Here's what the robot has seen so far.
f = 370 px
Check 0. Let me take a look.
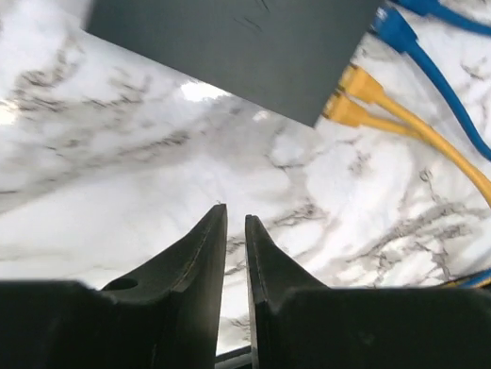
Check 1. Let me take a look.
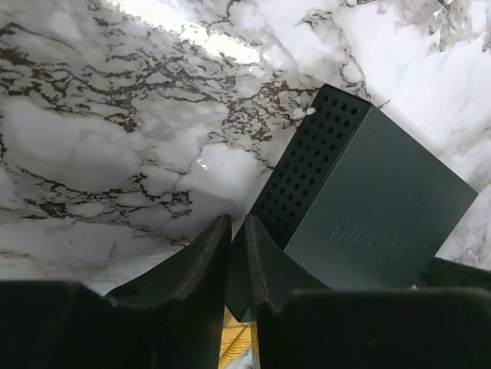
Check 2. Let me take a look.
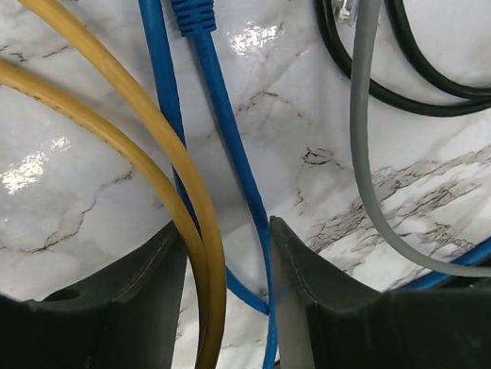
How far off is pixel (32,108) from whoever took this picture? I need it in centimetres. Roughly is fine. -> Around 11 cm.
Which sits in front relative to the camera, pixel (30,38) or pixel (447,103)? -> Should be pixel (30,38).
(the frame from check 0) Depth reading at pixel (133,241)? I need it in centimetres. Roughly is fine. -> Somewhere near 19 cm.
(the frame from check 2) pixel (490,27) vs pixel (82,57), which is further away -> Pixel (490,27) lies farther out.
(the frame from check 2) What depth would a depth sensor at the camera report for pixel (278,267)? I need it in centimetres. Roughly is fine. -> 11 cm or so.
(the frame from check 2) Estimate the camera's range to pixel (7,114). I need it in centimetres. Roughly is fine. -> It's about 11 cm away.
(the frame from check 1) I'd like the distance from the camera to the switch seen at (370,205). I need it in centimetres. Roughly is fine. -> Depth: 16 cm.
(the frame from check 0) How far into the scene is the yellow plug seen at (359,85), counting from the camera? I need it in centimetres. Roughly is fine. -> It's 18 cm away.
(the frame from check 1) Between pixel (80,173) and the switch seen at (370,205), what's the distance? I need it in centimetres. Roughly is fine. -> Approximately 12 cm.
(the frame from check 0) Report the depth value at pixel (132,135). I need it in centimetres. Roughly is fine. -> Close to 16 cm.
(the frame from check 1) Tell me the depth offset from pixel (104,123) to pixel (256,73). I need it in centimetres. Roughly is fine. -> 2 cm behind.
